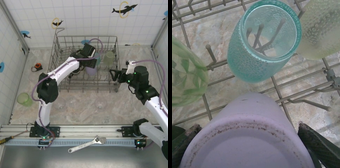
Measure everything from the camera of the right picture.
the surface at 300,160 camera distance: 0.069m.
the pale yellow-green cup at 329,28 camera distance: 0.146m.
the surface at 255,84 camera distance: 0.247m.
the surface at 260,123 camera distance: 0.069m.
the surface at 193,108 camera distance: 0.232m.
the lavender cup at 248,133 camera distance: 0.069m.
